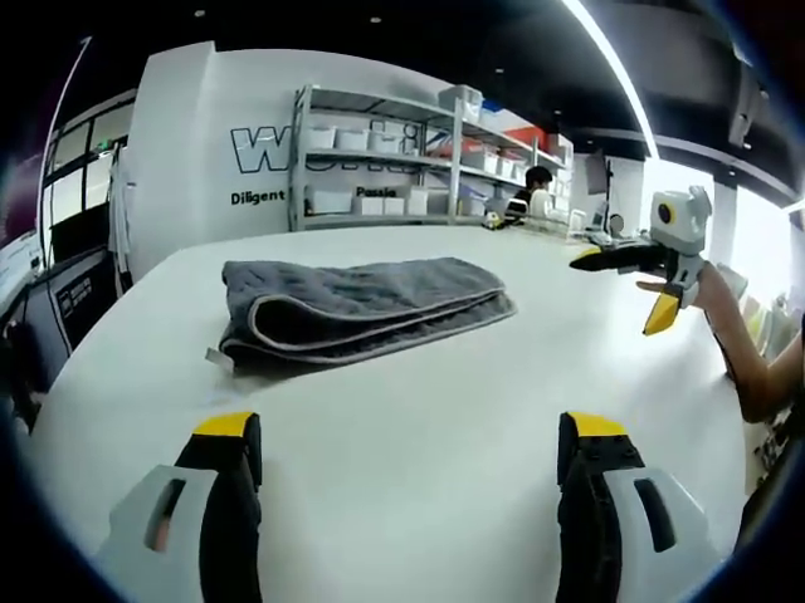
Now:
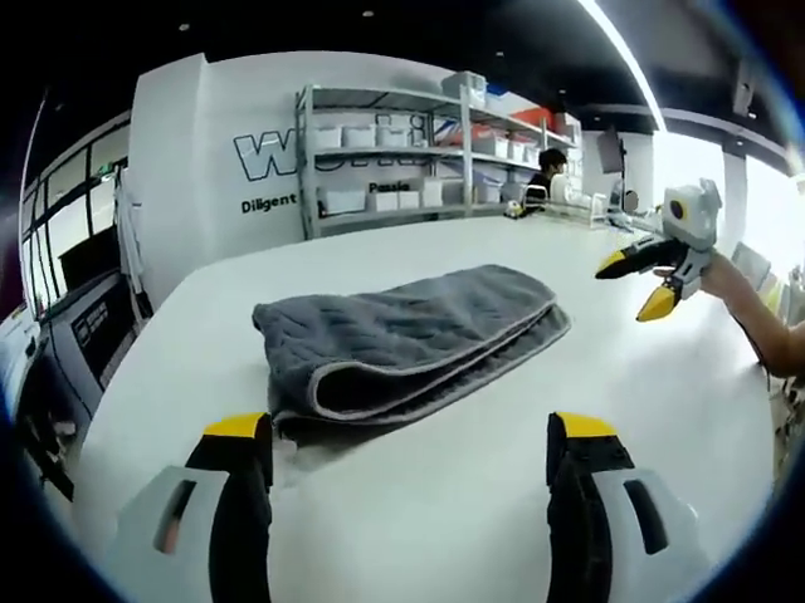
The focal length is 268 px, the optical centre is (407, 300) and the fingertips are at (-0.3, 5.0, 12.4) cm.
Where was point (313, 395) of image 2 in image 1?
[252, 319]
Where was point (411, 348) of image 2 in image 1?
[349, 305]
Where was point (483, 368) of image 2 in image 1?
[415, 332]
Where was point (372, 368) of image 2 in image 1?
[304, 305]
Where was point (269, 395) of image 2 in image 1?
[224, 331]
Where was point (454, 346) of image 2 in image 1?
[388, 308]
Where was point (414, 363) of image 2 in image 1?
[346, 313]
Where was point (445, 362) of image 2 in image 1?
[376, 318]
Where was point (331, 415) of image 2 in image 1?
[268, 342]
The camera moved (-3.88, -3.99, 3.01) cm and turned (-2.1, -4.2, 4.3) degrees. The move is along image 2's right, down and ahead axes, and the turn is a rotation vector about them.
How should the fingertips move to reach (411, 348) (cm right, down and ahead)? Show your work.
Same point in image 1: (349, 305)
Lens distortion: small
Without the rotation = (349, 305) rotated by (2.1, 4.2, -4.3) degrees = (369, 299)
Disparity in y = 299 - 348 = -49 px
Pixels from centre = 299 - 300 = -1 px
Depth = (focal length * move down - pixels from centre * move ahead) / disparity = (268 * (-3.99) - (-1) * 3.01) / (-49) = (-1069.32 - (-3.01)) / (-49) = -1066.31 / (-49) = 21.8 cm
Right of the camera = (x - centre x) * depth / focal length = (411 - 407) * 21.8 / 268 = 0.3 cm
Down from the camera = (y - centre y) * depth / focal length = (348 - 300) * 21.8 / 268 = 3.9 cm
From the fingertips = (right, down, depth) - fingertips = (0.3, 3.9, 21.8) - (-0.3, 5.0, 12.4) = (0.6, -1.1, 9.4) cm
Between the fingers? no
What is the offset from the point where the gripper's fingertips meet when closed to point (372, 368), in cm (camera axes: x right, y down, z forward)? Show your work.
Same point in image 1: (304, 305)
Lens distortion: small
Without the rotation = (304, 305) rotated by (2.1, 4.2, -4.3) degrees = (326, 302)
Disparity in y = 302 - 368 = -66 px
Pixels from centre = 302 - 300 = 2 px
Depth = (focal length * move down - pixels from centre * move ahead) / disparity = (268 * (-3.99) - 2 * 3.01) / (-66) = (-1069.32 - 6.02) / (-66) = -1075.34 / (-66) = 16.3 cm
Right of the camera = (x - centre x) * depth / focal length = (372 - 407) * 16.3 / 268 = -2.1 cm
Down from the camera = (y - centre y) * depth / focal length = (368 - 300) * 16.3 / 268 = 4.1 cm
From the fingertips = (right, down, depth) - fingertips = (-2.1, 4.1, 16.3) - (-0.3, 5.0, 12.4) = (-1.8, -0.9, 3.9) cm
Between the fingers? no
